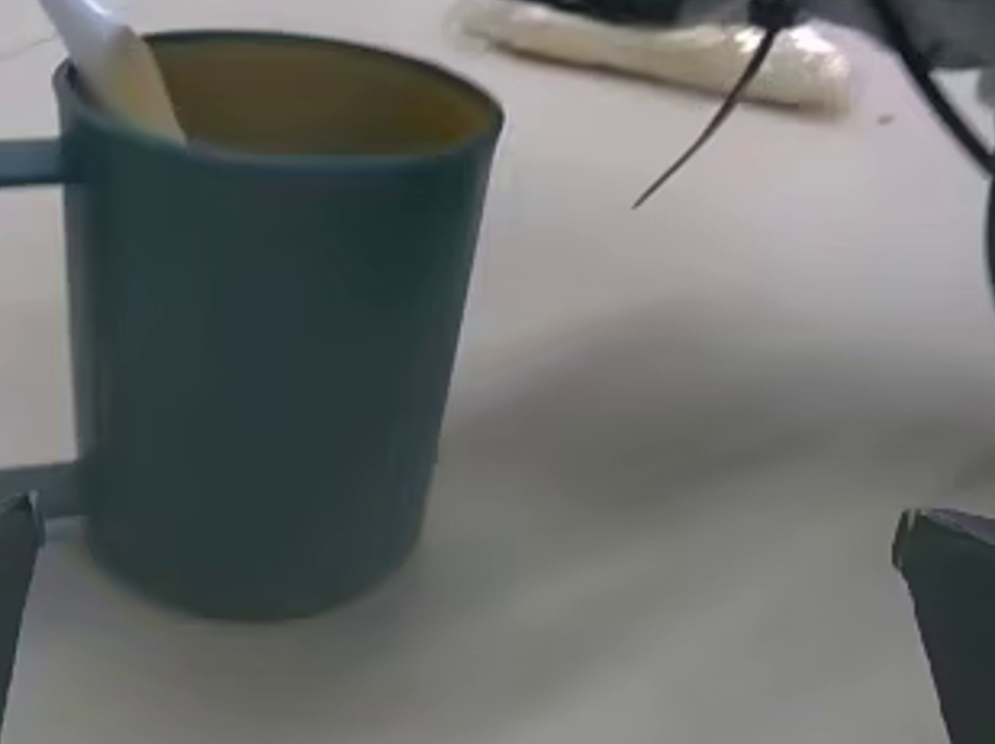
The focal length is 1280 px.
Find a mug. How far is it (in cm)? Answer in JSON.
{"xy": [272, 320], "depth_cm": 21.6}
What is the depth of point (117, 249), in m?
0.216
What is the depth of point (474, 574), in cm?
27.7
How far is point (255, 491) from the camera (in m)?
0.235
